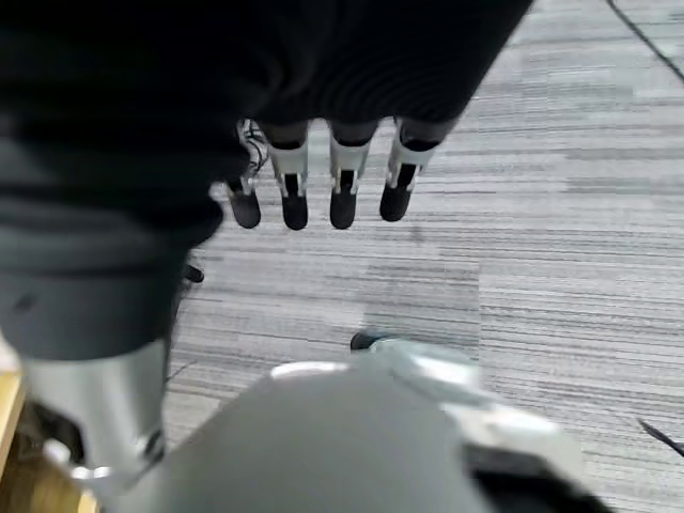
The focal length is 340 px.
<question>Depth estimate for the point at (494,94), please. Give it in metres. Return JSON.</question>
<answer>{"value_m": 0.773}</answer>
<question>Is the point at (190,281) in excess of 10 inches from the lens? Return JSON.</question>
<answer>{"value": true}</answer>
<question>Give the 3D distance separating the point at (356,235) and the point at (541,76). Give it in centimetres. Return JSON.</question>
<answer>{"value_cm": 55.7}</answer>
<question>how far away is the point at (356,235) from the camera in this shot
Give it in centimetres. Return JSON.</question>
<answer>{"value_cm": 71.3}</answer>
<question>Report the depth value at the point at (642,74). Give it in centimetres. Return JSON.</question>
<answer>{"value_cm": 70.3}</answer>
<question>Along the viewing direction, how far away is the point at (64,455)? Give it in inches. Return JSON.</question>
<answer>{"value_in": 2.8}</answer>
